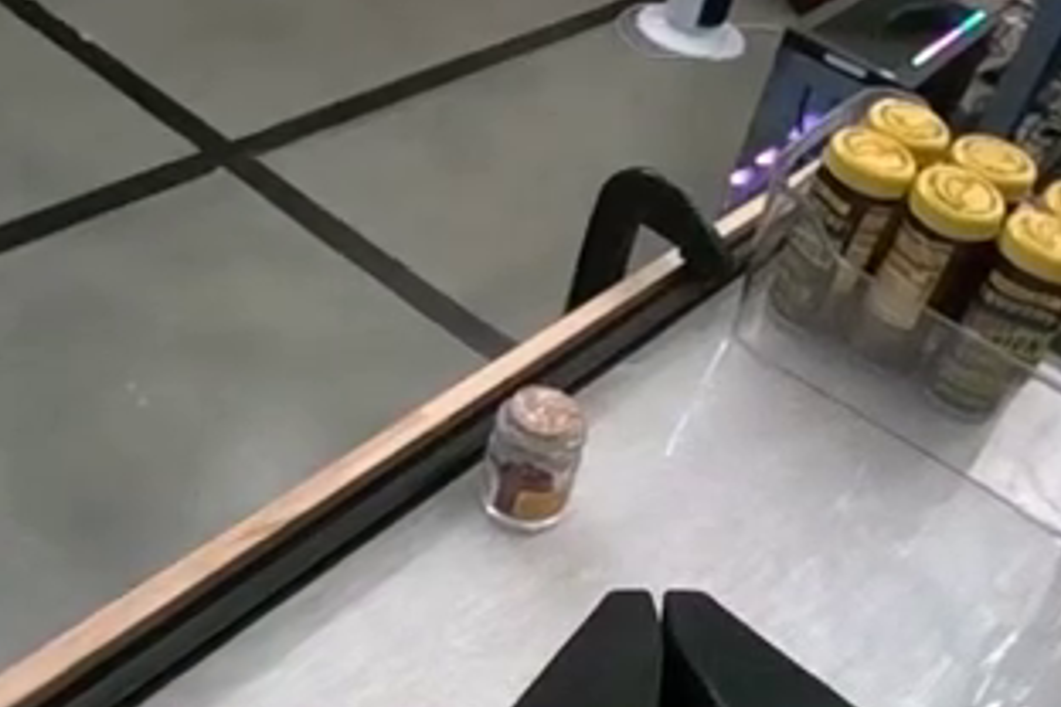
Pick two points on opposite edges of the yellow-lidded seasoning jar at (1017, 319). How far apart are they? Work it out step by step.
Actual span ≈ 4.7 cm
Endpoints: (972, 297), (1051, 337)
Span in the image = √((1051 - 972)² + (337 - 297)²) = 89 px
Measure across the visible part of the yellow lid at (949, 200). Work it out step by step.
Actual span ≈ 4.8 cm
Endpoints: (915, 183), (1000, 225)
Span in the image = √((1000 - 915)² + (225 - 183)²) = 95 px
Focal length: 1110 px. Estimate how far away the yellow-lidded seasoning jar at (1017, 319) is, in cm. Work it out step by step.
Depth = focal length × actual span / span in the image = 1110 × 4.7 / 89 = 58.6 cm
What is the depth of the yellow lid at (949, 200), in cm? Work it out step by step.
Depth = focal length × actual span / span in the image = 1110 × 4.8 / 95 = 56.1 cm
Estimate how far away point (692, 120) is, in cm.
265.8
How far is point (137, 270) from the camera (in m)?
1.883
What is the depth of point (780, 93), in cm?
186.3
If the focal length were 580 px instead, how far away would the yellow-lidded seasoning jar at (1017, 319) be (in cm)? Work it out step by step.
Depth = focal length × actual span / span in the image = 580 × 4.7 / 89 = 30.6 cm
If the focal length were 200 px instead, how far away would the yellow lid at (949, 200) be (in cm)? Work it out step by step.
Depth = focal length × actual span / span in the image = 200 × 4.8 / 95 = 10.1 cm
